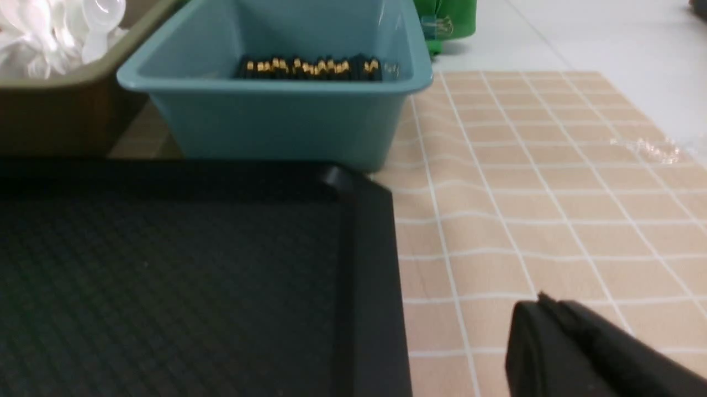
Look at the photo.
- how far is it the table @ (552, 193) to pixel (54, 160)
Answer in centimetres.
= 40.1
- From the camera's point of view, is pixel (246, 283) or pixel (359, 108) farther away?
= pixel (359, 108)
- Estimate the distance from the camera to the table @ (552, 193). Answer in centimetres.
= 40.8
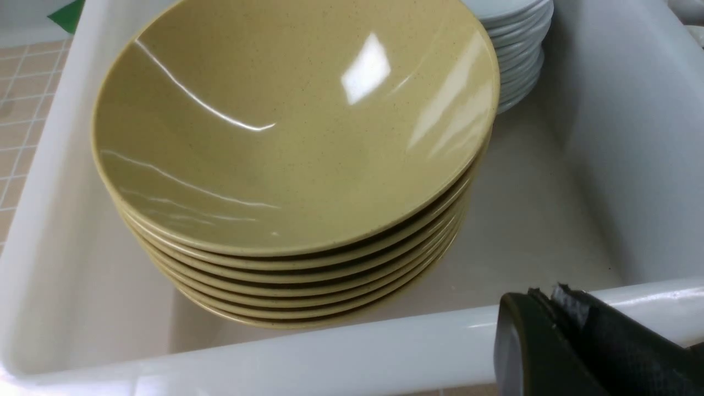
- how far is it the white box @ (330, 357) to the bowls @ (297, 143)
Answer in centimetres.
= 18.5
- From the camera's point of view, is the bowls @ (297, 143) or the white box @ (330, 357) farther away?
= bowls
- Estimate the distance from the camera to pixel (172, 213). Answer in centimetres.
= 28.7
